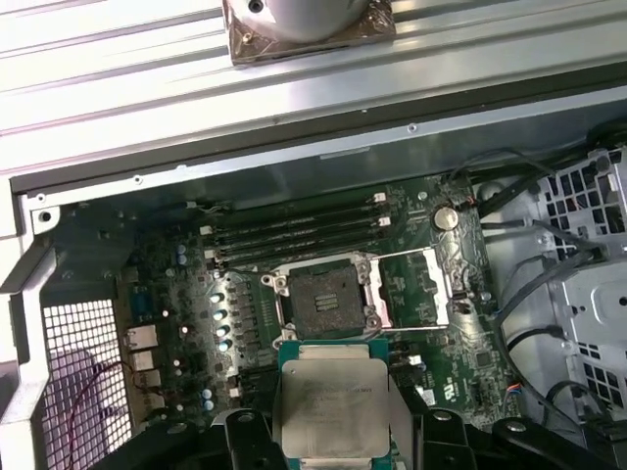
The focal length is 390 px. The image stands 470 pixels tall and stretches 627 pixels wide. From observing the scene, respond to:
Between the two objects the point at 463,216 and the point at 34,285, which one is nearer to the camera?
the point at 34,285

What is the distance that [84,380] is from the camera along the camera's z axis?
0.250m

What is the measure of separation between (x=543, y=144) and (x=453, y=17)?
16.6cm

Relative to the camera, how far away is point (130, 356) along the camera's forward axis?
305 millimetres

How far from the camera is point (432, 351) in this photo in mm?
327

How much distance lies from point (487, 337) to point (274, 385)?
246mm

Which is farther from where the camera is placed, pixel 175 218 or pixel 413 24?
pixel 413 24

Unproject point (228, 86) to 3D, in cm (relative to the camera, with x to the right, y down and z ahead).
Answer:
(-8.0, -14.8, 37.6)

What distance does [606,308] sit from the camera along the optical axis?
24.6 cm

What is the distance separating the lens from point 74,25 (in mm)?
382

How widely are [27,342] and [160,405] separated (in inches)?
5.46

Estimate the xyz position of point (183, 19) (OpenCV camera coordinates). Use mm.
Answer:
(-127, -220, 384)

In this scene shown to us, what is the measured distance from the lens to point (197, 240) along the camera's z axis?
1.113 feet

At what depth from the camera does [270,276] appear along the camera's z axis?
1.095ft

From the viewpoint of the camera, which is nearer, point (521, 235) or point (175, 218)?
point (175, 218)

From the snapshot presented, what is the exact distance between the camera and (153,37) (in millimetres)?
383

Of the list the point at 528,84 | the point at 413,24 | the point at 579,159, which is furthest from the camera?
the point at 413,24

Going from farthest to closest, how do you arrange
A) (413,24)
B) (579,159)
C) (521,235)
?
(413,24), (521,235), (579,159)

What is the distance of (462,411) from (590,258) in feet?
0.517

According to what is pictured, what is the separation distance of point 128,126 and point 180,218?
0.125 m

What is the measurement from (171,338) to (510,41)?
0.417 metres

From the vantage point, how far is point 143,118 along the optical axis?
375 millimetres

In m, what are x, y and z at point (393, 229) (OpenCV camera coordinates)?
(0.071, -0.008, 0.335)
